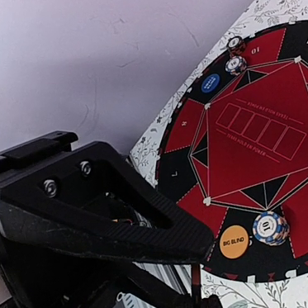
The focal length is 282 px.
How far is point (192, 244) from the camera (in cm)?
9.2
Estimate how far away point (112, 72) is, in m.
0.64
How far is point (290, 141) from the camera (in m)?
0.39
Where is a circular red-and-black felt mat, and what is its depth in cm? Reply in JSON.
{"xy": [258, 130], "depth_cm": 44.4}
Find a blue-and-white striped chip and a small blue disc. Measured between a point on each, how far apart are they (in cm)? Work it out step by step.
Blue-and-white striped chip: pixel (271, 228), depth ≈ 33.2 cm
Small blue disc: pixel (211, 83), depth ≈ 58.2 cm
Difference across the image ≈ 25.4 cm
Depth difference = 58.2 - 33.2 = 25.0 cm
Total distance = √(difference across the image² + depth difference²) = √(25.4² + 25.0²) = 35.6 cm
